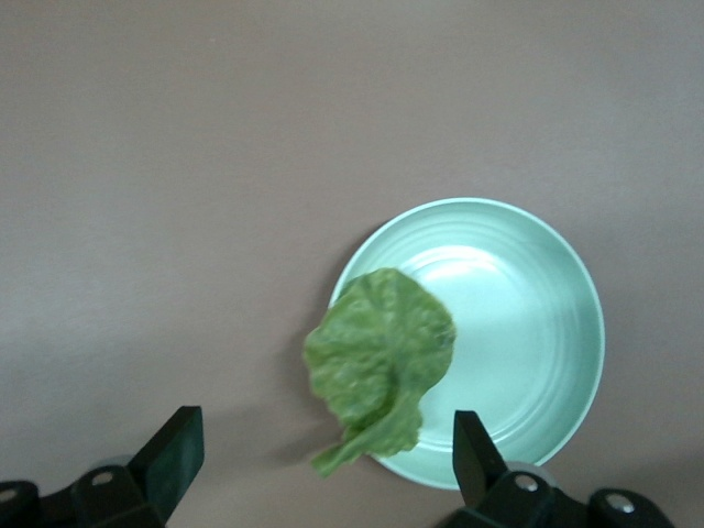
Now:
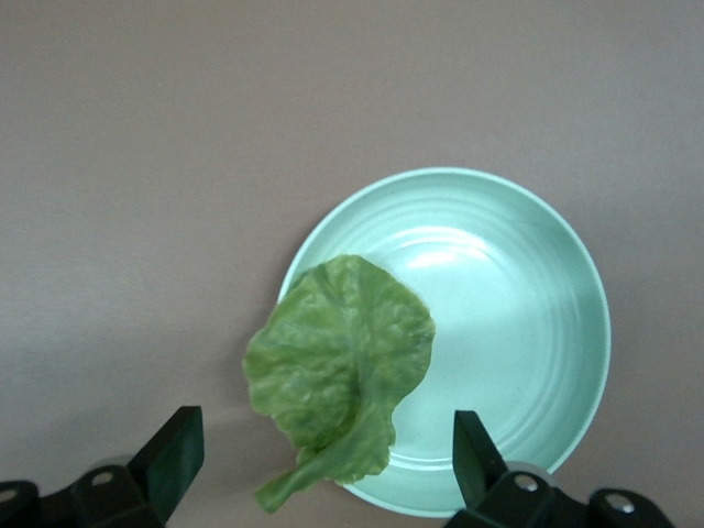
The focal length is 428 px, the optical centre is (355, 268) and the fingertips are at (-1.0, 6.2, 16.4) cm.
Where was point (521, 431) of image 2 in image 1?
[527, 421]
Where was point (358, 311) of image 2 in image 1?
[394, 315]
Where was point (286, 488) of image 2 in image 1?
[338, 457]
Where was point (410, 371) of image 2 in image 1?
[435, 366]
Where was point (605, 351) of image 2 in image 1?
[600, 354]
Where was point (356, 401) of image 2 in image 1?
[394, 389]
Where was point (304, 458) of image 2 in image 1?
[349, 435]
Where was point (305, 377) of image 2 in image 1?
[352, 368]
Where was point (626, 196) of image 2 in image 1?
[620, 222]
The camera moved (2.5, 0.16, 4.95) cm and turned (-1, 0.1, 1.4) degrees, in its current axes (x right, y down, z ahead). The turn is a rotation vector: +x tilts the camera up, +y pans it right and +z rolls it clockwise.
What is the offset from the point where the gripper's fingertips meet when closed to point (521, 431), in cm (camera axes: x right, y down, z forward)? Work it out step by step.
Same point in image 1: (527, 421)
Lens distortion: small
Without the rotation = (527, 421) rotated by (1, -0.1, -1.4) degrees = (529, 408)
Parallax in y = 408 - 431 = -23 px
Pixels from centre = 408 - 268 = 140 px
Depth = (focal length · move down - pixels from centre · move ahead) / parallax = (428 · 0.16 - 140 · 4.95) / (-23) = (68.48 - 693) / (-23) = -624.52 / (-23) = 27.2 cm
Right of the camera = (x - centre x) · depth / focal length = (521 - 355) · 27.2 / 428 = 10.5 cm
Down from the camera = (y - centre y) · depth / focal length = (431 - 268) · 27.2 / 428 = 10.4 cm
Offset = (right, down, depth) - fingertips = (10.5, 10.4, 27.2) - (-1.0, 6.2, 16.4) = (11.5, 4.2, 10.8) cm
Is that point where the fingertips would close? no
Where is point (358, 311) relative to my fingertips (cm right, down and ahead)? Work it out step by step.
Same point in image 1: (394, 315)
Lens distortion: small
Without the rotation = (394, 315) rotated by (1, -0.1, -1.4) degrees = (394, 306)
Parallax in x = 394 - 358 = 36 px
Pixels from centre = 394 - 355 = 39 px
Depth = (focal length · move right - pixels from centre · move ahead) / parallax = (428 · 2.5 - 39 · 4.95) / 36 = (1070 - 193.05) / 36 = 876.95 / 36 = 24.4 cm
Right of the camera = (x - centre x) · depth / focal length = (358 - 355) · 24.4 / 428 = 0.2 cm
Down from the camera = (y - centre y) · depth / focal length = (311 - 268) · 24.4 / 428 = 2.5 cm
Offset = (right, down, depth) - fingertips = (0.2, 2.5, 24.4) - (-1.0, 6.2, 16.4) = (1.2, -3.7, 8.0) cm
Is that point where the fingertips would close? no
